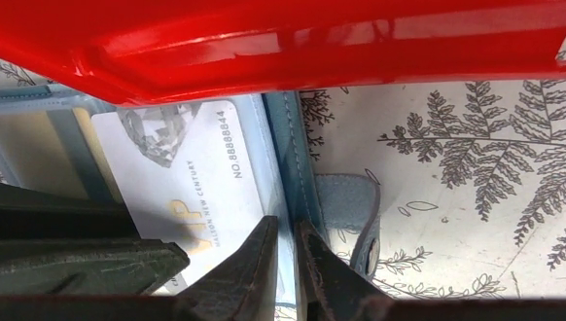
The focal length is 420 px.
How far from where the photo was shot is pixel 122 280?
0.151 metres

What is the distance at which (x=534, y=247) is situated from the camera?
125 millimetres

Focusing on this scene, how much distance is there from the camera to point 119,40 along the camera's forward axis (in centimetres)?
9.0

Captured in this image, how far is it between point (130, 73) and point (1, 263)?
3.25 inches

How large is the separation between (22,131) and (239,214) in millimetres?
100

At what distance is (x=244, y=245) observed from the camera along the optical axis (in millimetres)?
112

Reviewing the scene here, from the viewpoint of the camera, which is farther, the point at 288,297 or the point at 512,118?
the point at 288,297

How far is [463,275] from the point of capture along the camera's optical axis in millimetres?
139

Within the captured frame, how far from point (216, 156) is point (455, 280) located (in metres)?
0.092

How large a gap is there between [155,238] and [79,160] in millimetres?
45

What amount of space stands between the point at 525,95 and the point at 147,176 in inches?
4.90

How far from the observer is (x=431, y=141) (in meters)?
0.121

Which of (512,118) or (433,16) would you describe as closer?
(433,16)

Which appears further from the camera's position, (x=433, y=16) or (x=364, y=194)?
(x=364, y=194)

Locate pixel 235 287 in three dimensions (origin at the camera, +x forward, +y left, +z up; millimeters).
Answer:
(83, 9, -25)

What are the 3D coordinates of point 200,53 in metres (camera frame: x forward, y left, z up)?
(0.089, 0.017, 0.022)

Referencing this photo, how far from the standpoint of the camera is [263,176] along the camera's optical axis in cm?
14.0

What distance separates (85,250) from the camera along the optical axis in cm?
14.3

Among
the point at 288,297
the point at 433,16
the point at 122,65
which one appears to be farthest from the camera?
the point at 288,297

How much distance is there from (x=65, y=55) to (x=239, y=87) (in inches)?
1.48

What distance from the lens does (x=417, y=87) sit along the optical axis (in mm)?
115

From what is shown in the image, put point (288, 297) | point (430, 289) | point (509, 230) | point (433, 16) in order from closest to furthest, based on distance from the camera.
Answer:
point (433, 16)
point (509, 230)
point (430, 289)
point (288, 297)

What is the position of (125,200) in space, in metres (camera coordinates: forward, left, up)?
(0.165, 0.062, -0.016)
